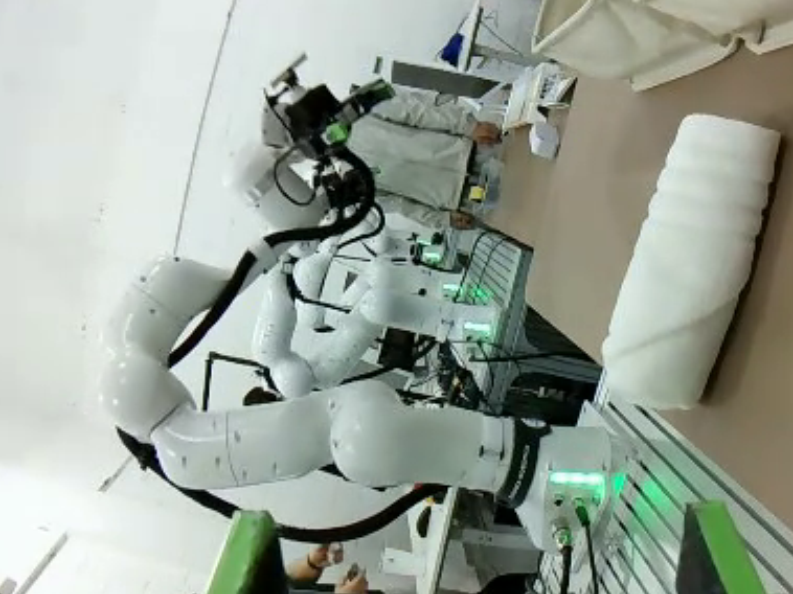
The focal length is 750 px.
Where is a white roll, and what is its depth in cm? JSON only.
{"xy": [687, 277], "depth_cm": 51.0}
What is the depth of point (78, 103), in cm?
459.7
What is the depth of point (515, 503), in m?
1.06
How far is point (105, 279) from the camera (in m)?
4.83
